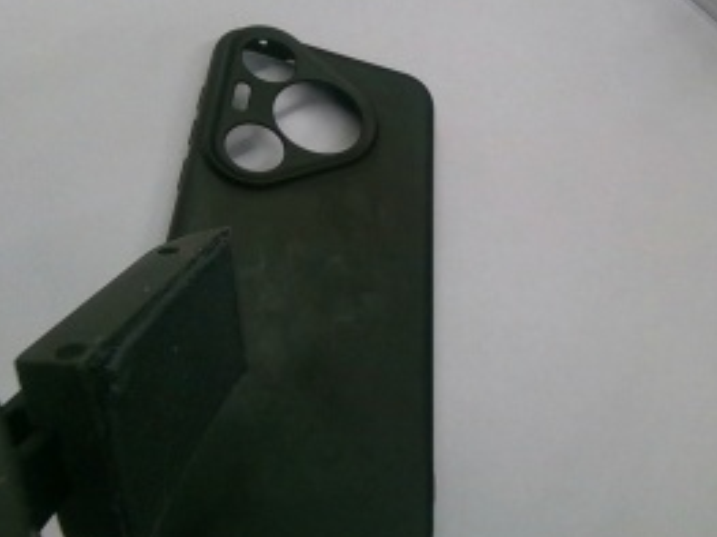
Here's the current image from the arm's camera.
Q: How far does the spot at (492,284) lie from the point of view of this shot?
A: ~20.0 centimeters.
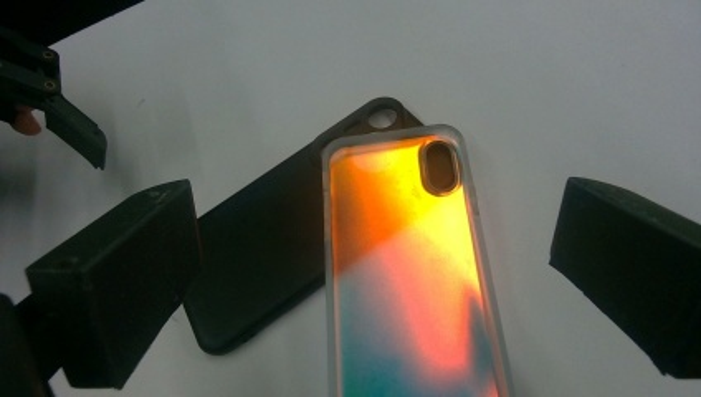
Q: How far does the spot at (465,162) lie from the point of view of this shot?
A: ~19.4 centimeters.
